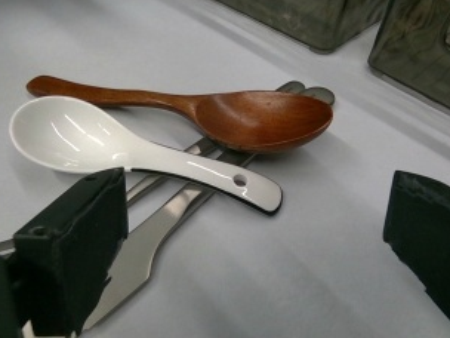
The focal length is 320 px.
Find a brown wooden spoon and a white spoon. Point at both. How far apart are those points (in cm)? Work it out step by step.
Brown wooden spoon: at (256, 120), depth ≈ 15.2 cm
White spoon: at (67, 135), depth ≈ 16.0 cm
Offset in the image plane ≈ 9.4 cm
Depth offset = 16.0 - 15.2 = 0.8 cm
Straight-line distance = sqrt(offset in the image plane^2 + depth offset^2) = sqrt(9.4^2 + 0.8^2) = 9.4 cm
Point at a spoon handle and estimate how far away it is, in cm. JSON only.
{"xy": [46, 85], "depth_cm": 19.8}
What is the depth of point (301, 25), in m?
0.215
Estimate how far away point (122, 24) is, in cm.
25.5
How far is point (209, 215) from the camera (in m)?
0.144
